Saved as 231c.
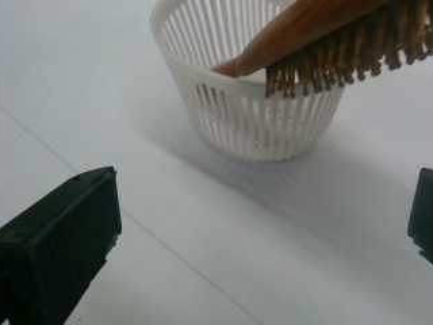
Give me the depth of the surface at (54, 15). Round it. The camera depth at the surface at (54, 15) is 40 centimeters.
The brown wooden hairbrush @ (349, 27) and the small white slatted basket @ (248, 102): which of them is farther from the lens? In terms of distance to the camera, between the brown wooden hairbrush @ (349, 27) and the small white slatted basket @ (248, 102) the larger belongs to the small white slatted basket.
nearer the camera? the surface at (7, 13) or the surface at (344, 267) Weighing the surface at (7, 13) against the surface at (344, 267) for camera distance, the nearer is the surface at (344, 267).
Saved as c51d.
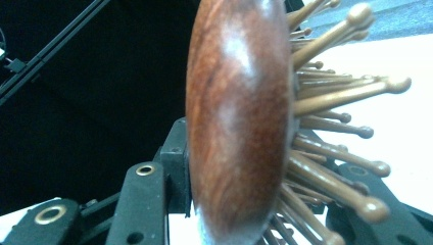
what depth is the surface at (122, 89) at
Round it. The distance from the camera to the surface at (122, 89) is 114 centimeters.
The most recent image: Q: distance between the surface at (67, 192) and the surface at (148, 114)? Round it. The segment joining the surface at (67, 192) and the surface at (148, 114) has a length of 56 centimeters.
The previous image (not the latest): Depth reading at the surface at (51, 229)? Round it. Measured from the camera, the surface at (51, 229) is 6 centimeters away.
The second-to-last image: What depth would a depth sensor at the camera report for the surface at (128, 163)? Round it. From the look of it, the surface at (128, 163) is 26 centimeters from the camera.
